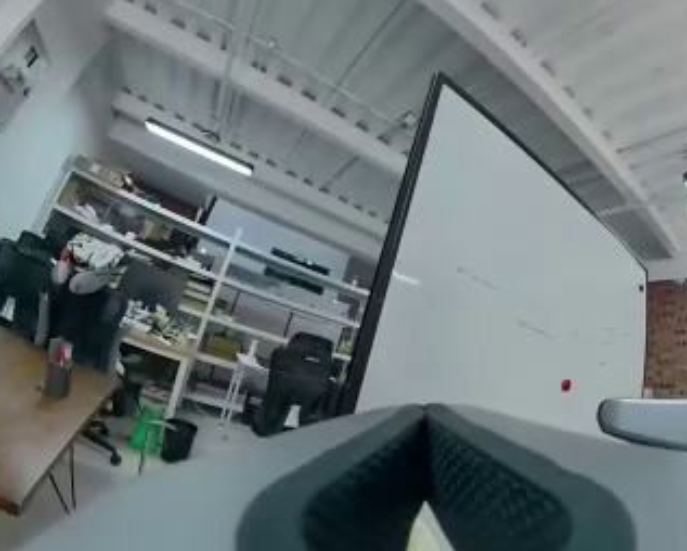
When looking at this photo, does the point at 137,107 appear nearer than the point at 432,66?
No

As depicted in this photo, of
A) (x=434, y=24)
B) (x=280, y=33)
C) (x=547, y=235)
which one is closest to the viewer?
(x=547, y=235)

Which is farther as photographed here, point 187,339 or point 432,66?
point 187,339

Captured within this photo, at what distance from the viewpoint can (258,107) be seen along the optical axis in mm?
3217

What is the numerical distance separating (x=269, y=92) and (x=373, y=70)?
0.97 meters

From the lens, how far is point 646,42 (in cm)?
108.2

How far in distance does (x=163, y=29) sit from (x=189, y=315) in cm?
305.4

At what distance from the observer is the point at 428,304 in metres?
0.53

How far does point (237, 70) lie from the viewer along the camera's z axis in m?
2.54

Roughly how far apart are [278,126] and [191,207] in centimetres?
368.0

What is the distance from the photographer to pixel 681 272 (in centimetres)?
253.3

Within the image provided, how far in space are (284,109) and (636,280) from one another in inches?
112.74

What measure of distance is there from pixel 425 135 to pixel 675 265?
4208 mm

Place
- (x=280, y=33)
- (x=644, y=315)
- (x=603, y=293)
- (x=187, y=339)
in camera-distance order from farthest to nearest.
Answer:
1. (x=187, y=339)
2. (x=280, y=33)
3. (x=644, y=315)
4. (x=603, y=293)

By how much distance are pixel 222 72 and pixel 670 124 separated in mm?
3640

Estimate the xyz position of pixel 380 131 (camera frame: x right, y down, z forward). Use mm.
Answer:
(313, -1370, 2929)

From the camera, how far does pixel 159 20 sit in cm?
229.1

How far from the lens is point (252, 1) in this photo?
1894 millimetres

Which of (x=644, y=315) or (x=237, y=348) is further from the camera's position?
(x=237, y=348)

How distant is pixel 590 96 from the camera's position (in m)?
1.63

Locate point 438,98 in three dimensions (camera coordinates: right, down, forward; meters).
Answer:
(0.180, -0.356, 0.580)

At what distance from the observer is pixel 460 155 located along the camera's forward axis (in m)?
0.59

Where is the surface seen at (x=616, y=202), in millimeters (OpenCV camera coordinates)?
(2783, -704, 2574)
